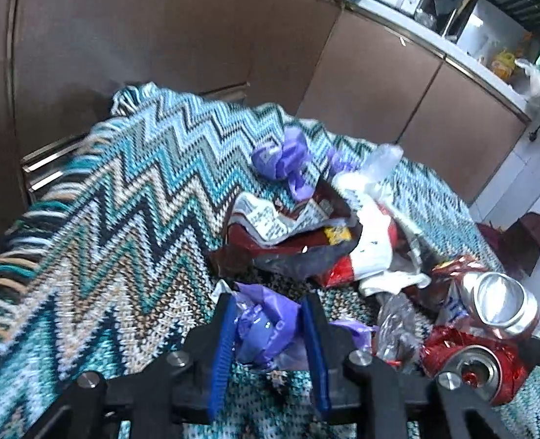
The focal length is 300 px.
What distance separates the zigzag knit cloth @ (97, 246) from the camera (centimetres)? Its depth is about 17.5 cm.
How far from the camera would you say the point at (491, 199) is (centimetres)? 98.2 cm.
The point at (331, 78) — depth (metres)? The camera is 1.135 m from the point at (331, 78).
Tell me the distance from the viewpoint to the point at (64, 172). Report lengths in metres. 0.216 m, roughly.
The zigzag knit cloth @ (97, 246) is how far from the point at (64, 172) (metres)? The distance is about 0.097 m.
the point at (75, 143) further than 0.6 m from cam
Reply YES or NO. NO.
